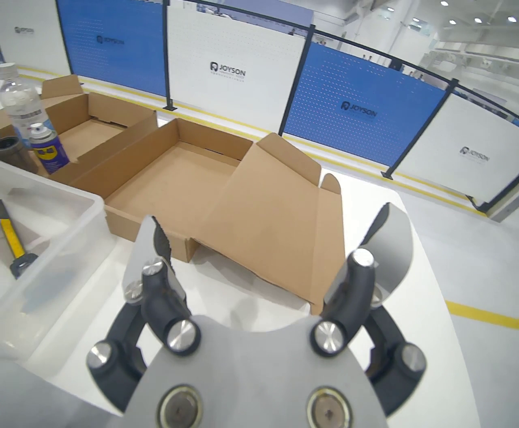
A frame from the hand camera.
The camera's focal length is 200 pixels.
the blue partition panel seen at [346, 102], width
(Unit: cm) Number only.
91.4
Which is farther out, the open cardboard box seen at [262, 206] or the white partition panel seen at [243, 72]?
white partition panel
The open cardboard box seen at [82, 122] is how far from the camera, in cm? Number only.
49.9
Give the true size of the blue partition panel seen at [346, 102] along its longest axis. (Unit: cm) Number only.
137.7
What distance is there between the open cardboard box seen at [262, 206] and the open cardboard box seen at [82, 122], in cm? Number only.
56.1
